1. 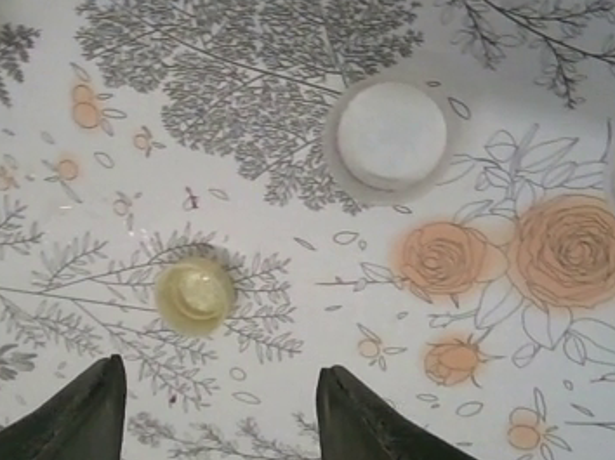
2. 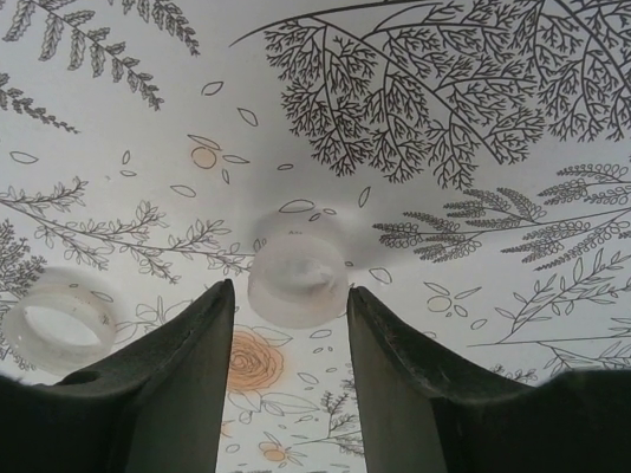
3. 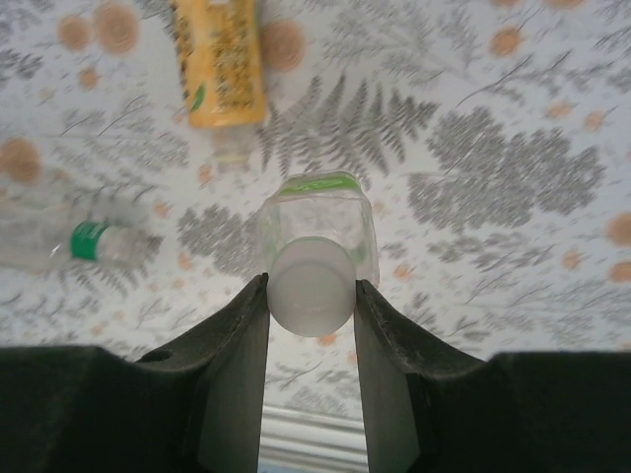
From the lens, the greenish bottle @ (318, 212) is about 173 mm away.
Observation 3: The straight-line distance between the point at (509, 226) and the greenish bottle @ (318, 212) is 235 mm.
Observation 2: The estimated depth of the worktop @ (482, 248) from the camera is 151 mm.
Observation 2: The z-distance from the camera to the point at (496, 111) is 125 mm.
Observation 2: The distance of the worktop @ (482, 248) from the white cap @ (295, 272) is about 61 mm.
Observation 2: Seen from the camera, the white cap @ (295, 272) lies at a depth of 157 mm.
